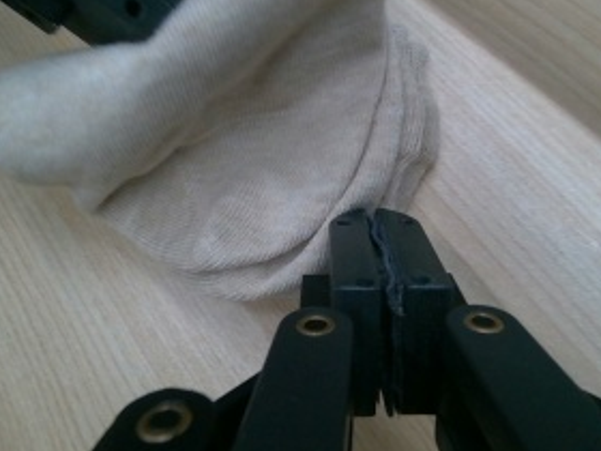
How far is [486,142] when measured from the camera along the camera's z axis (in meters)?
0.117

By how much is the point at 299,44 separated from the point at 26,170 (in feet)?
0.189

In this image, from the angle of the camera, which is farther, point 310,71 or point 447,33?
point 447,33

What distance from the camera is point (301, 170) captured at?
9.9cm

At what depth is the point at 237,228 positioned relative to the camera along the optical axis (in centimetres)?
9.9

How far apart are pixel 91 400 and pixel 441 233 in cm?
9.5

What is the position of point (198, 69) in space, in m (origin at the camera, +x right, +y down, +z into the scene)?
(-0.018, -0.027, 0.082)

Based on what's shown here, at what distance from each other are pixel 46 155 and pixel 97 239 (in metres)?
0.051

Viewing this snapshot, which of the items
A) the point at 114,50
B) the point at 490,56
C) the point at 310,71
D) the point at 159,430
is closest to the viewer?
the point at 159,430

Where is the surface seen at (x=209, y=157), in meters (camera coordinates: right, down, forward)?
(-0.019, -0.015, 0.101)

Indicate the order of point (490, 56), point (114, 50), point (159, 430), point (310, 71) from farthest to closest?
point (490, 56), point (310, 71), point (114, 50), point (159, 430)

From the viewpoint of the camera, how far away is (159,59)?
7.9 centimetres

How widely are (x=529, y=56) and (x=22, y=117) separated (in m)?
0.119

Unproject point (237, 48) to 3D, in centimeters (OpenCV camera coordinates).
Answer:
(-1.1, -3.2, 8.3)

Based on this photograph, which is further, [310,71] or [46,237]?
[46,237]

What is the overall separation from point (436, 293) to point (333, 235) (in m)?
0.024

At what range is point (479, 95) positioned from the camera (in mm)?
121

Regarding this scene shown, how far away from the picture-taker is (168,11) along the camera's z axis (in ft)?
0.262

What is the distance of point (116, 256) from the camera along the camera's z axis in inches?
5.03

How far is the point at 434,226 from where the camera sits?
4.47 inches

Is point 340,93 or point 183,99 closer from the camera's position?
point 183,99

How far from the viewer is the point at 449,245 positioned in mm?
112
